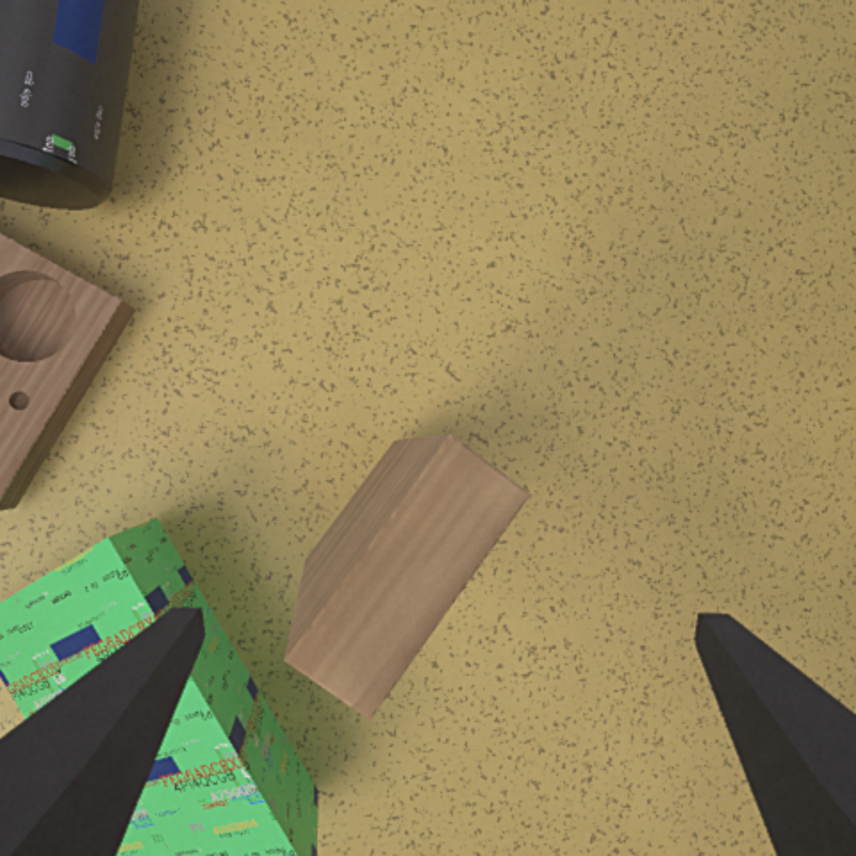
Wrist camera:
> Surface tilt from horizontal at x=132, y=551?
90 deg.
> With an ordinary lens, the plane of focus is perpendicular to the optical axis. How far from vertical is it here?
82 deg.
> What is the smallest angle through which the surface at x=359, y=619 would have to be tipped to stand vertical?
90 deg.
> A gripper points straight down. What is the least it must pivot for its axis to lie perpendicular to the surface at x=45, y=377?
0 deg.
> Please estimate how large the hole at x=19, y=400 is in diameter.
0.8cm.
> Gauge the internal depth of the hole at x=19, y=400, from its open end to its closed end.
0.6cm.
